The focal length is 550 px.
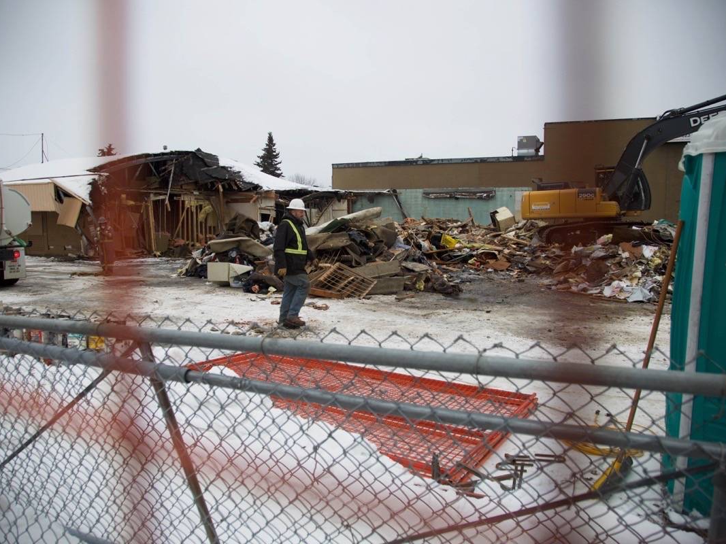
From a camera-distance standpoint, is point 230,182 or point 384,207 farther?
point 384,207

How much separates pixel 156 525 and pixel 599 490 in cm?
178

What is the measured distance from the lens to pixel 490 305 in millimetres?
9764

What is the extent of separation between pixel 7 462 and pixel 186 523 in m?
0.90

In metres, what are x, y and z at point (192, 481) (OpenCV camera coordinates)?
(-0.63, 0.77, 2.00)

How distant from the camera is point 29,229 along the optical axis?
810 inches

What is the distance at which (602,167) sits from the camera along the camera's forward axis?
110 cm

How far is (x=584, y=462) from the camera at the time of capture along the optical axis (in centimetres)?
327

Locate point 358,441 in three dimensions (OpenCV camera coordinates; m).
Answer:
(-0.02, 0.73, 2.35)

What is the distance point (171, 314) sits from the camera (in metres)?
8.51

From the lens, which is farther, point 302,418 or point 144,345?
point 302,418

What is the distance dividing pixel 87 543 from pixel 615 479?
233 centimetres

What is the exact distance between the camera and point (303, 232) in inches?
294

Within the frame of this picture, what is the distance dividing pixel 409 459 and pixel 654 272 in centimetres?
1027

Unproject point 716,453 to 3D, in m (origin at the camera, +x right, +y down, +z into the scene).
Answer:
(0.79, 0.41, 1.25)

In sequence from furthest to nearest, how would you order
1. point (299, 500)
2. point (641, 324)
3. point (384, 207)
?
point (384, 207) → point (641, 324) → point (299, 500)

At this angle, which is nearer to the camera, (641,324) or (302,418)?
(302,418)

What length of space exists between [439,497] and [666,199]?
2693 centimetres

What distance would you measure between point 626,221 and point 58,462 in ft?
49.7

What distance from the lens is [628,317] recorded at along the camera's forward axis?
28.9 ft

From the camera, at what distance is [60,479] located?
252cm

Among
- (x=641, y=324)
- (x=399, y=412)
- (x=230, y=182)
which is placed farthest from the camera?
(x=230, y=182)

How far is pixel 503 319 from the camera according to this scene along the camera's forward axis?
845cm
